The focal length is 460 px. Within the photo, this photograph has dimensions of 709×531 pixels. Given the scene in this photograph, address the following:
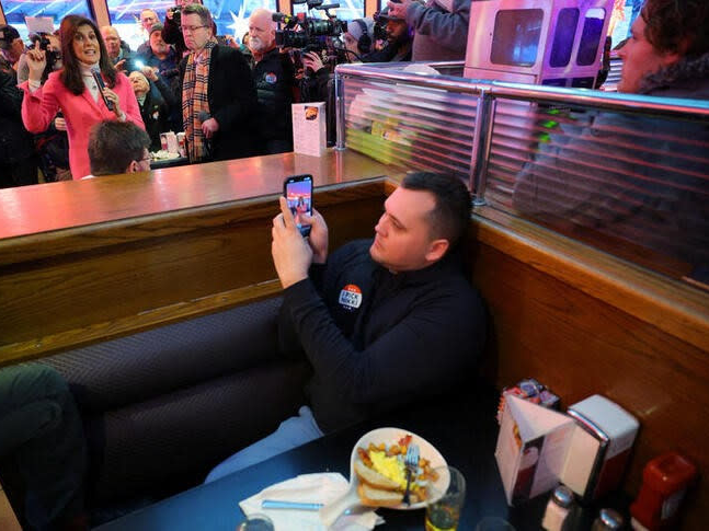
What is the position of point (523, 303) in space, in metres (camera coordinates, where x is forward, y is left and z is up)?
(1.32, -0.48, -0.11)

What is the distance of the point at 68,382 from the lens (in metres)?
1.39

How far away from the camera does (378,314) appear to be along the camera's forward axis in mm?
1399

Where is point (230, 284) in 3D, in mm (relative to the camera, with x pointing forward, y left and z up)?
(1629, 437, -65)

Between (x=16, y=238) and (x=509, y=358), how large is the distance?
1420mm

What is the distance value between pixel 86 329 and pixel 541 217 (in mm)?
1413

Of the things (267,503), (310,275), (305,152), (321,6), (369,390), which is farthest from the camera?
(321,6)

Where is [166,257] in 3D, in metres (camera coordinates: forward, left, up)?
(1.47, 0.60, 0.02)

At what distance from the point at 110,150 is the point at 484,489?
208 cm

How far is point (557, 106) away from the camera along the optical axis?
3.89ft

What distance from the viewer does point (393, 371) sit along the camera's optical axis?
3.92 ft

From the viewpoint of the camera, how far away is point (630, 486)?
1.08m

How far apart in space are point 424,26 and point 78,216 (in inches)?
86.7

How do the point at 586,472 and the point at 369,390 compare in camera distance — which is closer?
the point at 586,472

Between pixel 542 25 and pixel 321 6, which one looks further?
pixel 321 6

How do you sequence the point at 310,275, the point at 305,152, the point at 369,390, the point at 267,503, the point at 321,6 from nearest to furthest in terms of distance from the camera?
the point at 267,503, the point at 369,390, the point at 310,275, the point at 305,152, the point at 321,6

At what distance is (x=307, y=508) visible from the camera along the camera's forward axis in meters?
0.96

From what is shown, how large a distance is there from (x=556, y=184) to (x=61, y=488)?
1674 millimetres

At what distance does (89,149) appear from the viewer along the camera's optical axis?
2.17m

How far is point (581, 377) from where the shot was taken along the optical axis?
1160 millimetres

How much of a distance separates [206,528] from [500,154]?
1219 millimetres

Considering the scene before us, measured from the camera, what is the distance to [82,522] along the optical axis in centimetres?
145

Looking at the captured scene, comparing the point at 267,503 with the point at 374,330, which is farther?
the point at 374,330
